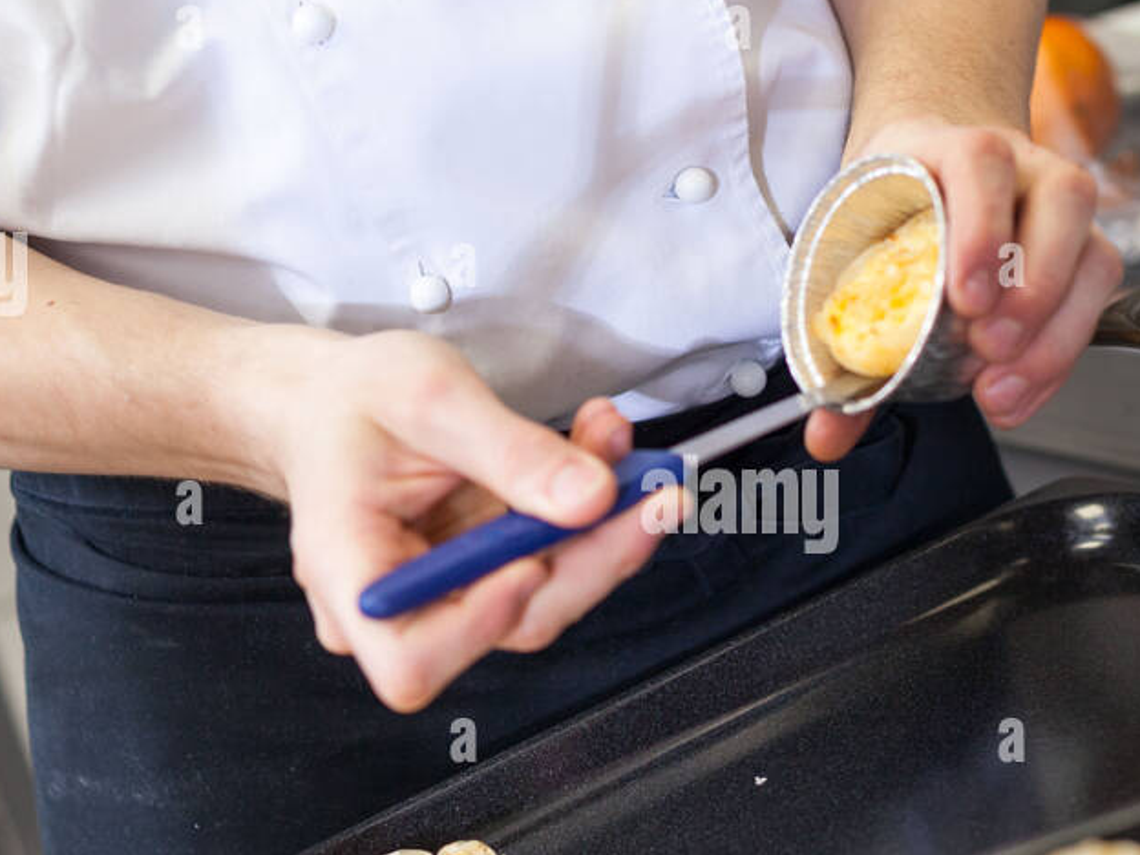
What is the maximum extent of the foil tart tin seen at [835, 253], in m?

0.08

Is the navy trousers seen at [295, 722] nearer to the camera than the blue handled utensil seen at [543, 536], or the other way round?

blue handled utensil

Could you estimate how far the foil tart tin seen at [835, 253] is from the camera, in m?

1.20

